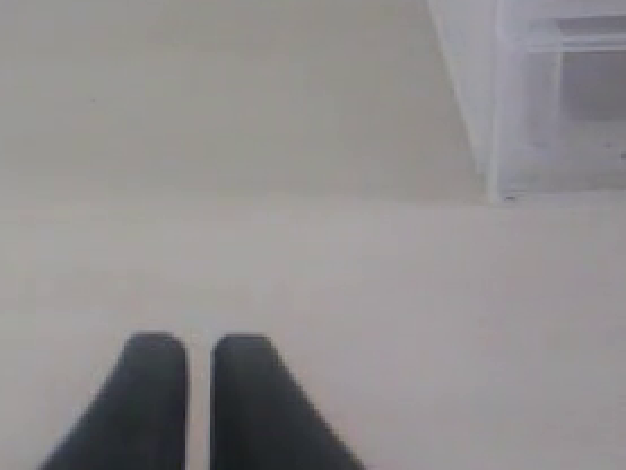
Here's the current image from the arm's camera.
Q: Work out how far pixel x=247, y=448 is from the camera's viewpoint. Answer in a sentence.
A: Pixel x=247, y=448 is at a depth of 9.0 centimeters.
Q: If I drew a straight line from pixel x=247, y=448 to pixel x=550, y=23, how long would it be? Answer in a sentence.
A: distance from pixel x=247, y=448 to pixel x=550, y=23 is roughly 38.2 centimeters
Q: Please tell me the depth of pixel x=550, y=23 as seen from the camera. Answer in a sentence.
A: In camera coordinates, pixel x=550, y=23 has a depth of 44.5 centimeters.
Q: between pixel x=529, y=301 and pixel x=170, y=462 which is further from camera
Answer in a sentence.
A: Measured from the camera, the farther of pixel x=529, y=301 and pixel x=170, y=462 is pixel x=529, y=301.
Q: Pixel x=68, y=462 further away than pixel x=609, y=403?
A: no
